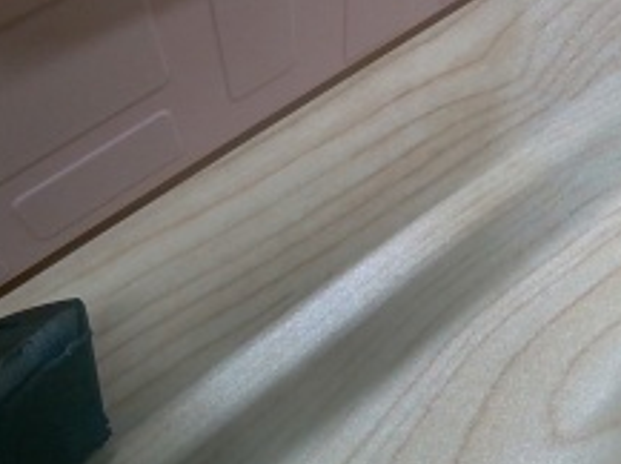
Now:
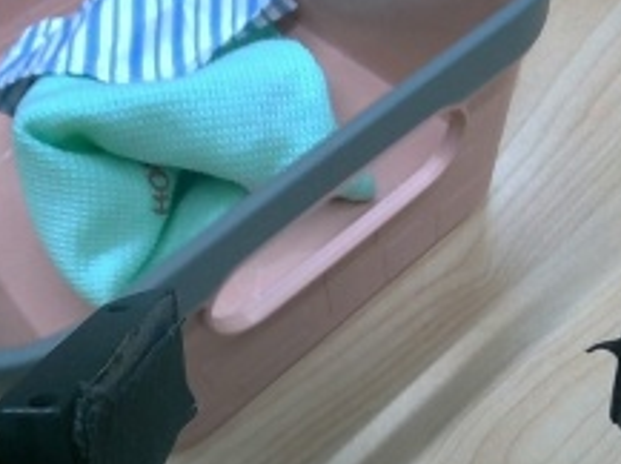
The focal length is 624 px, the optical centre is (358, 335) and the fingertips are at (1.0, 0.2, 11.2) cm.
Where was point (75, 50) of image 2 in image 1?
out of view
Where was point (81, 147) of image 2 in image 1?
out of view
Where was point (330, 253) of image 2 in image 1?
out of view
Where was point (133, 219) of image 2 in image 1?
out of view
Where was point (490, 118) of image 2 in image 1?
out of view
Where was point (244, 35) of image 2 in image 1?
out of view
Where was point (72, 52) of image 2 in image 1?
out of view
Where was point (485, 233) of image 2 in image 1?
[525, 11]
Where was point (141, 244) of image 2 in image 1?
out of view
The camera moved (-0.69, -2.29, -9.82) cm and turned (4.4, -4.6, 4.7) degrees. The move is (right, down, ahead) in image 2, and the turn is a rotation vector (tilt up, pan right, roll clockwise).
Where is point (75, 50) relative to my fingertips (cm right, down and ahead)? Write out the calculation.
Match in image 1: out of view, so can't triangulate
Depth by eye ≈ 22.5 cm
Right of the camera ≈ -10.3 cm
Down from the camera ≈ -10.4 cm
From the fingertips = (right, down, depth) - fingertips = (-10.3, -10.4, 22.5) - (1.0, 0.2, 11.2) = (-11.3, -10.6, 11.3) cm
Between the fingers? no
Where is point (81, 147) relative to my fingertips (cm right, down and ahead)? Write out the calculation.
Match in image 1: out of view, so can't triangulate
Depth by eye ≈ 20.2 cm
Right of the camera = (x - centre x) * depth / focal length = (81 - 358) * 20.2 / 624 = -9.0 cm
Down from the camera = (y - centre y) * depth / focal length = (147 - 335) * 20.2 / 624 = -6.1 cm
From the fingertips = (right, down, depth) - fingertips = (-9.0, -6.1, 20.2) - (1.0, 0.2, 11.2) = (-10.0, -6.3, 9.0) cm
Between the fingers? no
